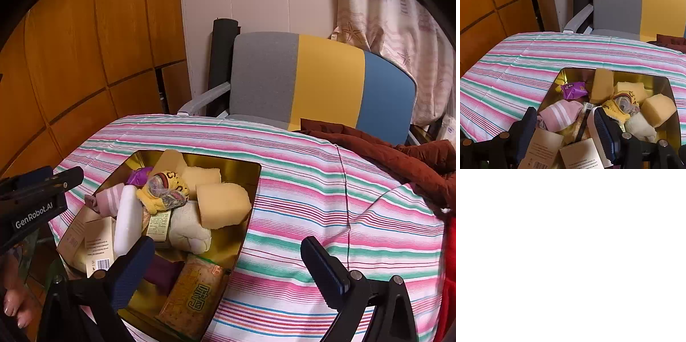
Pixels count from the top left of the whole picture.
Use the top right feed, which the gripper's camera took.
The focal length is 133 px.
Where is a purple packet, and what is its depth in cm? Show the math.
Position in the image: (574, 89)
Endpoints: (563, 93), (585, 88)
Span in the image = √((585 − 563)² + (93 − 88)²) = 23 px
Actual span ≈ 5.2 cm
Depth = focal length × actual span ÷ span in the image = 133 × 5.2 ÷ 23 = 30.1 cm
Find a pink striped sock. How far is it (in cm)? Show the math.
Position in the image: (560, 114)
Endpoints: (544, 124), (581, 103)
Span in the image = √((581 − 544)² + (124 − 103)²) = 43 px
Actual span ≈ 8.2 cm
Depth = focal length × actual span ÷ span in the image = 133 × 8.2 ÷ 43 = 25.4 cm
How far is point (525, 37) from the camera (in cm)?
61.8
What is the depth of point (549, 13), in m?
1.229
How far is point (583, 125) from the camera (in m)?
0.236
